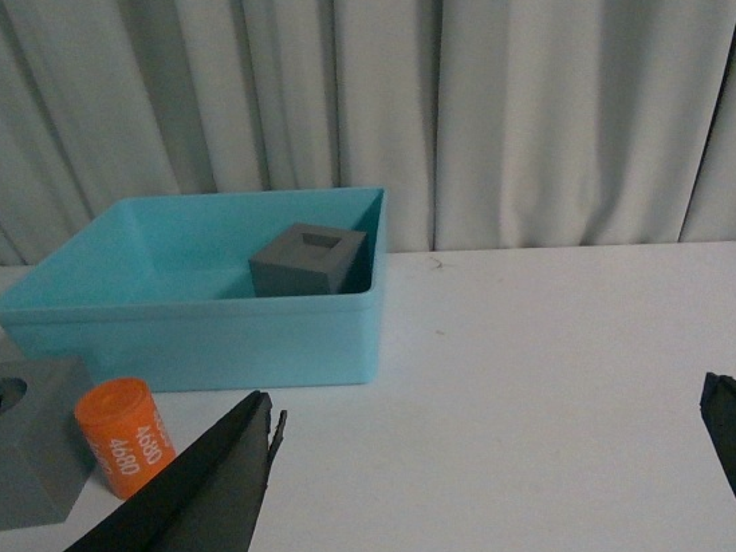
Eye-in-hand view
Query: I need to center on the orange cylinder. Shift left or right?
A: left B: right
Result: A
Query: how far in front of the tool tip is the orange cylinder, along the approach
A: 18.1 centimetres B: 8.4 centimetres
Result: A
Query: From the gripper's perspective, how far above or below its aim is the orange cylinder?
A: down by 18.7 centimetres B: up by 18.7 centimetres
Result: A
